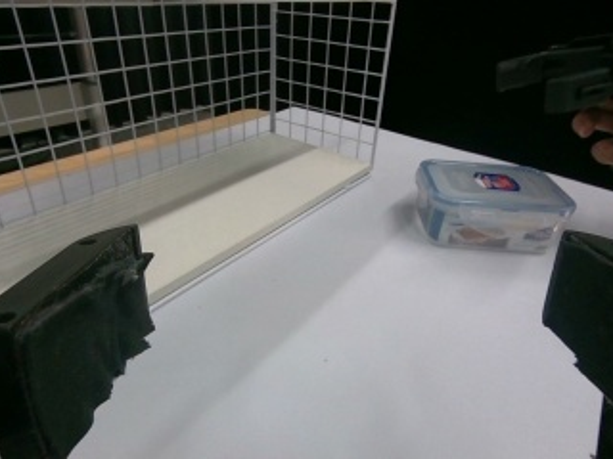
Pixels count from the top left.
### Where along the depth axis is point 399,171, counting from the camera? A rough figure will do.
52 centimeters.

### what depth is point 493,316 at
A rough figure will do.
30 centimeters.

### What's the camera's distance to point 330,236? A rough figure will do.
38 centimeters.

